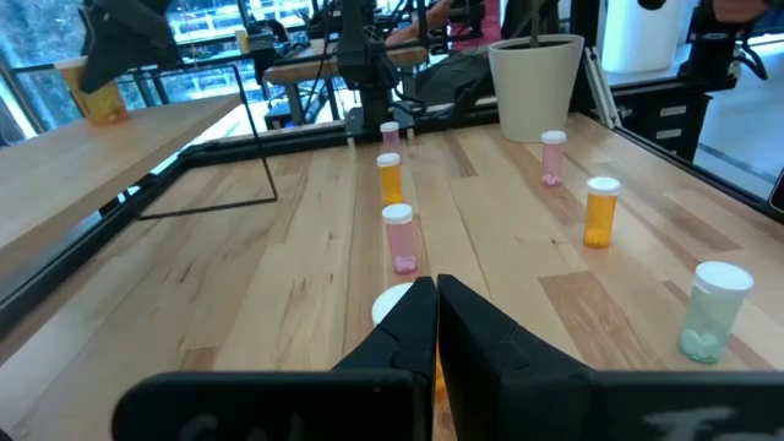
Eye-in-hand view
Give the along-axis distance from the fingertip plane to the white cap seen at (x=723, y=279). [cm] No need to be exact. 10 centimetres
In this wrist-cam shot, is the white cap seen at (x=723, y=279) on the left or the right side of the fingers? right
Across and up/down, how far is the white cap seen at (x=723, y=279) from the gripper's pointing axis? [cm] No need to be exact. 17 centimetres right; 5 centimetres down
